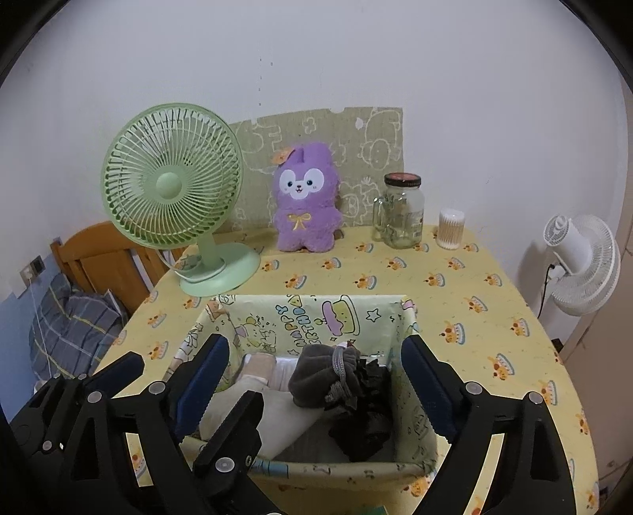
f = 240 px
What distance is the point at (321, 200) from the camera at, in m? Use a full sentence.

From where the picture was taken, the point at (321, 200) is about 0.452 m away.

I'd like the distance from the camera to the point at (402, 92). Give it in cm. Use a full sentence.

The point at (402, 92) appears at a camera distance of 38.7 cm.

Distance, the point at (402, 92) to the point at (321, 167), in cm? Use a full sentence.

The 3D distance between the point at (402, 92) and the point at (321, 167) comes to 25.4 cm.

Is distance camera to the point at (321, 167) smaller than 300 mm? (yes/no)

No.

